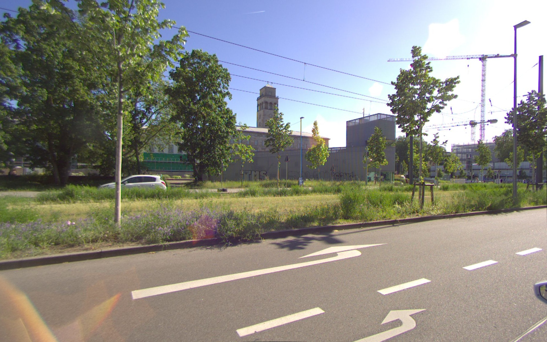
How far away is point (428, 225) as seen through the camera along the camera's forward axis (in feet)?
25.4

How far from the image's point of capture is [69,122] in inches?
1093

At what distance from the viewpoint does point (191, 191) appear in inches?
589

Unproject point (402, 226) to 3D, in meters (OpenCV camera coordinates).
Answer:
(3.40, 1.36, 7.48)

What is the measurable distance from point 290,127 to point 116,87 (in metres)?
15.0

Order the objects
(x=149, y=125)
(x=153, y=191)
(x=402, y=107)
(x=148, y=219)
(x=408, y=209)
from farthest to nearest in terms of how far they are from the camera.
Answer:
(x=149, y=125) → (x=153, y=191) → (x=402, y=107) → (x=408, y=209) → (x=148, y=219)

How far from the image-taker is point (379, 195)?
36.6 feet

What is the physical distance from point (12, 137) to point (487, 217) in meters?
30.9

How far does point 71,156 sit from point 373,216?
1168 inches

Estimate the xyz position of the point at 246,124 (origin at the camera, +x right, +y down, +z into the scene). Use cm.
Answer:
(-354, -571, 3426)

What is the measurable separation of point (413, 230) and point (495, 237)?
1.73m

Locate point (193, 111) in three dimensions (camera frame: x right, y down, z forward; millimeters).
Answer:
(-9125, -6600, 31241)

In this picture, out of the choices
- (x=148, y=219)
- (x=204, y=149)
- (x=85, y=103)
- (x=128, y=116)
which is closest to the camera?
(x=148, y=219)

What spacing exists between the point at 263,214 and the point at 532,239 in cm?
632

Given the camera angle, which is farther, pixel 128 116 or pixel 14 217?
pixel 128 116

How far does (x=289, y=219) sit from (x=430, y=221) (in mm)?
4366

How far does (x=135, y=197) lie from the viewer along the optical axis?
42.4 feet

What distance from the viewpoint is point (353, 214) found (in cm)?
854

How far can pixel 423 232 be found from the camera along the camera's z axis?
677 centimetres

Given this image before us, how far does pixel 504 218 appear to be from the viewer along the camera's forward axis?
9265 mm

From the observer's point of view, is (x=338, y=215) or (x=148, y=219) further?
(x=338, y=215)

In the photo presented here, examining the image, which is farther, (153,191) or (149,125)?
(149,125)

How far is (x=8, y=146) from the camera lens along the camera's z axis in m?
21.8
